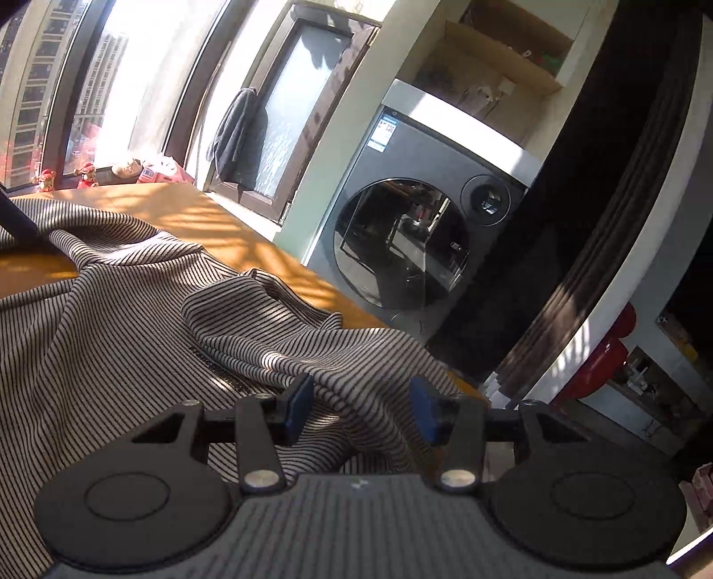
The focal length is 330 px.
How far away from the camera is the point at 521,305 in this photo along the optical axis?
48.91 inches

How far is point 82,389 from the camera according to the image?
13.6 centimetres

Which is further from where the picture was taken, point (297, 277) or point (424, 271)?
point (424, 271)

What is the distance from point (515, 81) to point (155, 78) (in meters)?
1.898

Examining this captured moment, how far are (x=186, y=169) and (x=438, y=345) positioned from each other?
1.390 meters

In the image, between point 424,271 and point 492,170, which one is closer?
point 492,170

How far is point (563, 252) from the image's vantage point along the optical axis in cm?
112.6

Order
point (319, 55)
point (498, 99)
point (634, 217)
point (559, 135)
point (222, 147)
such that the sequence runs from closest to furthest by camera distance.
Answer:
point (634, 217), point (559, 135), point (319, 55), point (222, 147), point (498, 99)

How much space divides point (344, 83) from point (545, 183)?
85.3 centimetres

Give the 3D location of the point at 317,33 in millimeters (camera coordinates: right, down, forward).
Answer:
(-174, -1108, 1021)

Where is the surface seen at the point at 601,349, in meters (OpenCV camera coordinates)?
(1.073, 0.204, 1.181)

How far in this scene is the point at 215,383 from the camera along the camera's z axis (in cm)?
20.6

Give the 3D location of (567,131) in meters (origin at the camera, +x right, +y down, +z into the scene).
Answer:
(0.776, -0.646, 0.944)

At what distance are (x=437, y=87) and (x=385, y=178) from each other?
2.595 ft

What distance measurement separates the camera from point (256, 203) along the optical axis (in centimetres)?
133.7

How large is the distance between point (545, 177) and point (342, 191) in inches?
30.28

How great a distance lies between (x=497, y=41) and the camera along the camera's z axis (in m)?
1.114

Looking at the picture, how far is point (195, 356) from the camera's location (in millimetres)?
215

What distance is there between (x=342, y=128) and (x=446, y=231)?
0.554 metres

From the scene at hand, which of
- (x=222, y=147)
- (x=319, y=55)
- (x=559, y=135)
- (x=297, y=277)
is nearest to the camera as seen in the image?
(x=297, y=277)

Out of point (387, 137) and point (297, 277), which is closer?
point (297, 277)

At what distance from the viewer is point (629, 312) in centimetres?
120.0

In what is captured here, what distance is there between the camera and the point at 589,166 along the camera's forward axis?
0.974 meters
